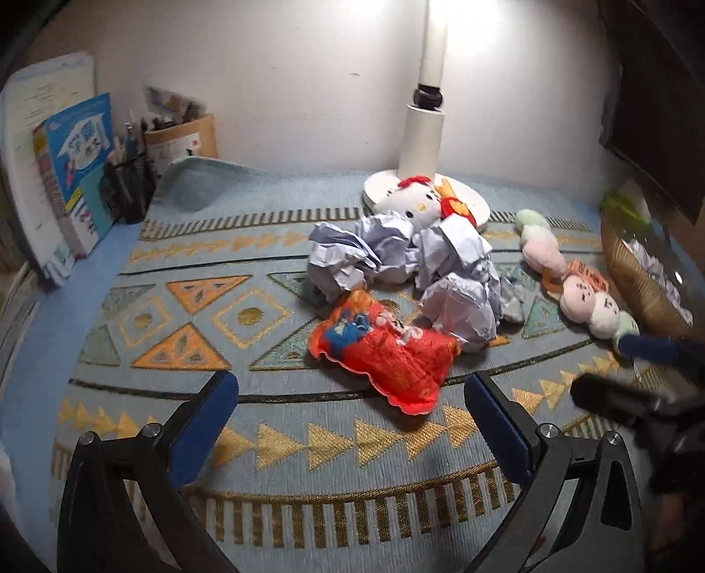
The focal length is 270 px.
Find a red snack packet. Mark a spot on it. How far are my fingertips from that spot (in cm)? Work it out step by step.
Where the fingertips would meet: pixel (349, 365), depth: about 13.1 cm
Red snack packet: pixel (384, 348), depth: about 14.2 cm
Ahead = object depth - fingertip depth = 14.2 - 13.1 = 1.1 cm
Right of the fingertips: about 1.9 cm
Down from the fingertips: about -0.6 cm
Distance = sqrt(ahead^2 + right^2 + down^2) = sqrt(1.1^2 + 1.9^2 + (-0.6)^2) = 2.3 cm
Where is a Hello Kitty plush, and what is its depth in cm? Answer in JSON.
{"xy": [414, 207], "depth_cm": 21.2}
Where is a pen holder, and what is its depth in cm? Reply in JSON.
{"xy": [128, 185], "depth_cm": 25.3}
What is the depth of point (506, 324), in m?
0.185
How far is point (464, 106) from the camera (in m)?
0.293
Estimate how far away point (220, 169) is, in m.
0.279
